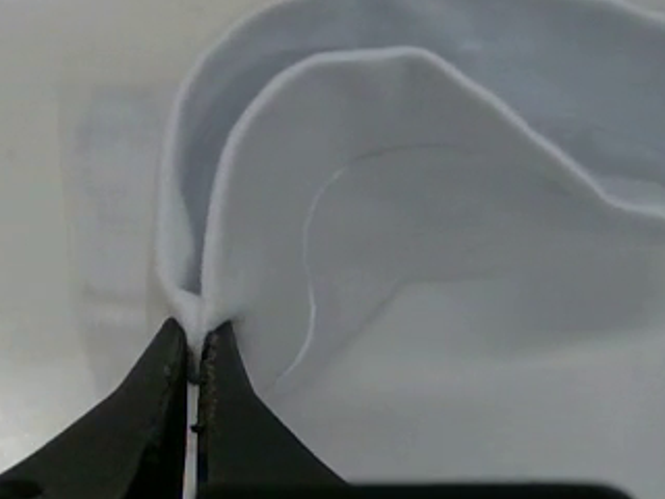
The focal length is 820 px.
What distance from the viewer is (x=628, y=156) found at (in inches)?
8.34

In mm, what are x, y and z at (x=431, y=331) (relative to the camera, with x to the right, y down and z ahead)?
(46, 39, 399)

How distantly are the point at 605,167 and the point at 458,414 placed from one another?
0.672 feet

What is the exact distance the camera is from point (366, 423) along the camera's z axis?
1.233 ft

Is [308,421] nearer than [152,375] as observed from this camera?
No

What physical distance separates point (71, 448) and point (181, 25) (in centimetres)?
34.6

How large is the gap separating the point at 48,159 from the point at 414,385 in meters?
0.199

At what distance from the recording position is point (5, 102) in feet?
1.190

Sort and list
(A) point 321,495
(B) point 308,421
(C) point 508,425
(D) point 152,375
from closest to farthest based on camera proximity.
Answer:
(A) point 321,495
(D) point 152,375
(B) point 308,421
(C) point 508,425

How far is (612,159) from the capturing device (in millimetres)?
211

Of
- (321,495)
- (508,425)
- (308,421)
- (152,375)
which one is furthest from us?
(508,425)

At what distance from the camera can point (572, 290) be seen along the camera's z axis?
1.412 ft

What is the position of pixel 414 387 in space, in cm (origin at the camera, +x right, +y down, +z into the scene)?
(3.7, 6.4, 38.8)

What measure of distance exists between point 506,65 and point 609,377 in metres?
0.265

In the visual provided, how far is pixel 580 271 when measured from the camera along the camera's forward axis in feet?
1.428

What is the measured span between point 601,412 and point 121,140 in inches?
10.50

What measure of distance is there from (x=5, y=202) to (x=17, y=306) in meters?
0.048

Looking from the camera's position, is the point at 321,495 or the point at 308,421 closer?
the point at 321,495

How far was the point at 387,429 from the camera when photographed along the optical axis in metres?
0.378

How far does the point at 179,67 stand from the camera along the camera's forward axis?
1.294 ft

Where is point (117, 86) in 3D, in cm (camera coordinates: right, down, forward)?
(-10.3, -7.8, 38.2)

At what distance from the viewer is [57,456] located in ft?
0.270
